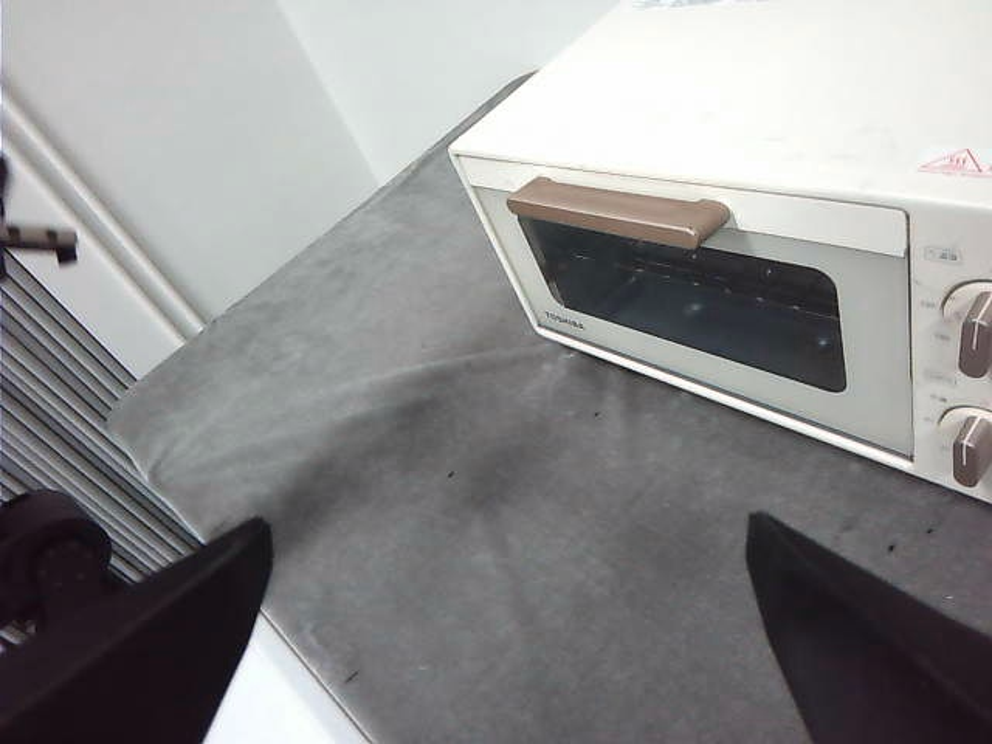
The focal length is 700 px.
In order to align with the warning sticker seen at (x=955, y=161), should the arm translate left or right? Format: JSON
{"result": "right"}
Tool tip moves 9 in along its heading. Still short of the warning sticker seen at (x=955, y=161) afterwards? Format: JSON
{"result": false}
